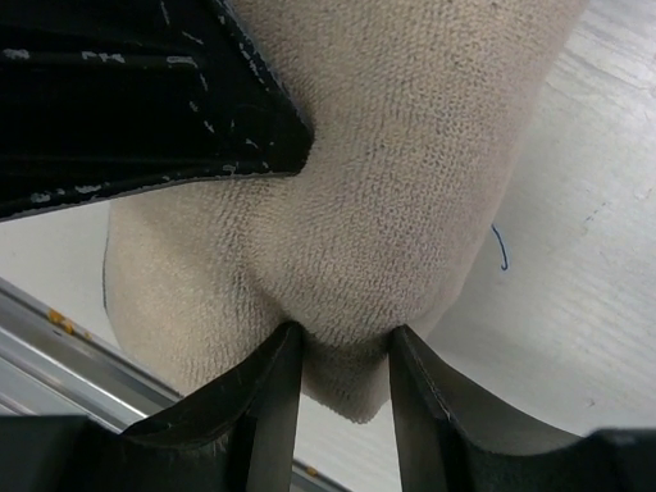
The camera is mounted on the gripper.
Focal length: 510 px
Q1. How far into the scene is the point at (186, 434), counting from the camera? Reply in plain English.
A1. About 68 millimetres.

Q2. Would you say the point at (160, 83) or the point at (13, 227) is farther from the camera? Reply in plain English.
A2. the point at (13, 227)

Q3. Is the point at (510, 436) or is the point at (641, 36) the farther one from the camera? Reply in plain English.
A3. My answer is the point at (641, 36).

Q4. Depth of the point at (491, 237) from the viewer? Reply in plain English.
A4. 179 millimetres, roughly.

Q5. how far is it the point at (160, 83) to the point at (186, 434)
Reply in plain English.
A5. Straight line: 59 millimetres.

